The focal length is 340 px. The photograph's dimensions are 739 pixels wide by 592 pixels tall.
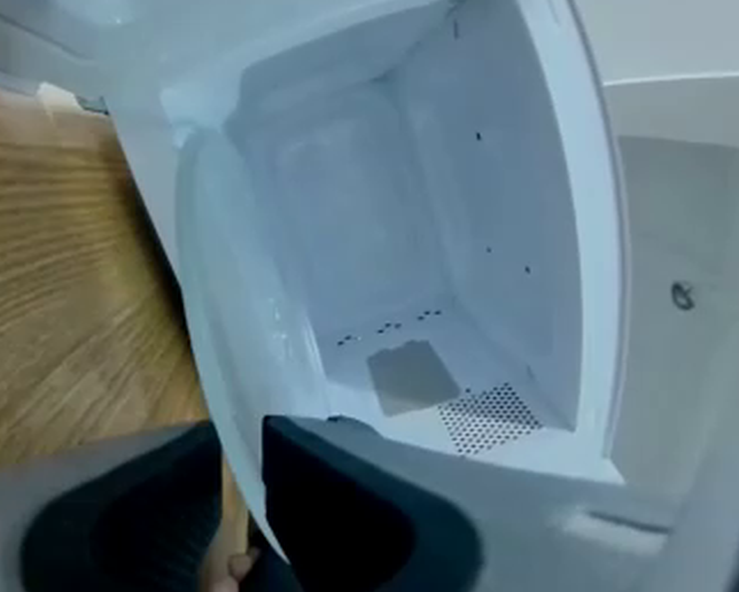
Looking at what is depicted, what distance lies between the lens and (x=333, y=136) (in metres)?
0.373

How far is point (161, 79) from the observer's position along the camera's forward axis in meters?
0.112

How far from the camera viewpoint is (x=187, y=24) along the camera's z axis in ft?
0.295

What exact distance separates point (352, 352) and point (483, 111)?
0.280m

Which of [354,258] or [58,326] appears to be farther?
[354,258]

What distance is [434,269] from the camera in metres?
0.444

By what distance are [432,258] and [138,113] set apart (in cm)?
36.8

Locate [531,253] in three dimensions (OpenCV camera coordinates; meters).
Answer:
(0.124, -0.030, 0.271)

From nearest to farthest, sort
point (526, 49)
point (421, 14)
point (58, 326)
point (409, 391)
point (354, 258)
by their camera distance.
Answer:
point (58, 326)
point (526, 49)
point (421, 14)
point (409, 391)
point (354, 258)

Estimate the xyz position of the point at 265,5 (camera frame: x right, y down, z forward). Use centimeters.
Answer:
(-3.1, -11.0, 10.1)

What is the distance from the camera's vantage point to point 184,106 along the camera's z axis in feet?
0.442

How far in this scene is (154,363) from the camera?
141 mm

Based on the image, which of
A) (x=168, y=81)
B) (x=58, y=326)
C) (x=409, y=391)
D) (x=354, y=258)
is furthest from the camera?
(x=354, y=258)

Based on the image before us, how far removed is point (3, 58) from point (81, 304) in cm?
9.2

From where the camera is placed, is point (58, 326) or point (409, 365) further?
point (409, 365)

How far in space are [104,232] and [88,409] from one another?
0.264ft

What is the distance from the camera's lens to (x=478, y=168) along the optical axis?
290 millimetres

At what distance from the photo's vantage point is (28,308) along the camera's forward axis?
0.241 ft

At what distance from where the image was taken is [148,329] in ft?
0.467

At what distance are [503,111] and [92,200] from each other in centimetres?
23.8

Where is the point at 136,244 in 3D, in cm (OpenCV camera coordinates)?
(-11.7, -2.5, 14.7)

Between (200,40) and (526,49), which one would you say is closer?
(200,40)

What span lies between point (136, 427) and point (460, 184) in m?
0.328
